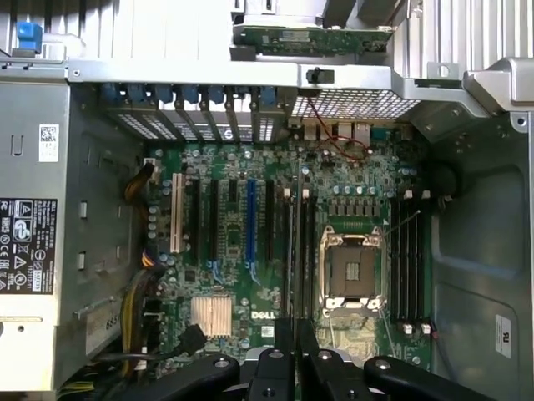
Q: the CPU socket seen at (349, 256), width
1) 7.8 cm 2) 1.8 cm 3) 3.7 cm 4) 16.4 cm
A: 1
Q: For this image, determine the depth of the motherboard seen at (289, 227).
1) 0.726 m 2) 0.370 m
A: 2
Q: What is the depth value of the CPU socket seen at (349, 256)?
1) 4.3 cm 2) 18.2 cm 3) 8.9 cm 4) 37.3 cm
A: 4
